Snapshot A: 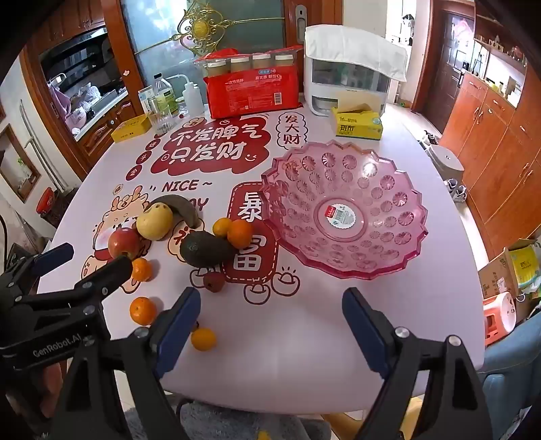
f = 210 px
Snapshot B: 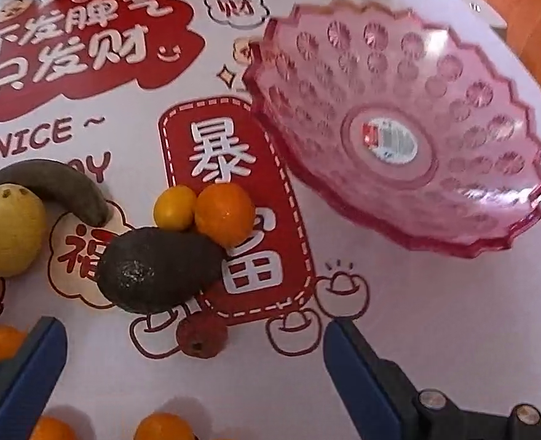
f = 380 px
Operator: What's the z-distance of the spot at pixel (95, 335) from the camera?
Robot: around 23.4 centimetres
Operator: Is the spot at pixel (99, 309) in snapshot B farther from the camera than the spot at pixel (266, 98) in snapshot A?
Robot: no
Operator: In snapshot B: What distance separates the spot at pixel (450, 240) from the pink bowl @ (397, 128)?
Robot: around 15.7 centimetres
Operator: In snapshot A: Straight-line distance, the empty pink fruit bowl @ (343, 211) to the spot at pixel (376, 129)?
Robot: around 29.7 centimetres
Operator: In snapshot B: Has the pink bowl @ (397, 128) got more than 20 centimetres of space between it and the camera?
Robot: yes
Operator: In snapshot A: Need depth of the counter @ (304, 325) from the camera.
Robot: around 26.4 centimetres
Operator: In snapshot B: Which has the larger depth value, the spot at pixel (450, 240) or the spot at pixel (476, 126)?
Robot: the spot at pixel (476, 126)
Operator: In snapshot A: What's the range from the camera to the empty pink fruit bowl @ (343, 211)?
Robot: around 35.4 centimetres
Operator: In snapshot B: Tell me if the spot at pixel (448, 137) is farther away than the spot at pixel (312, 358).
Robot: yes
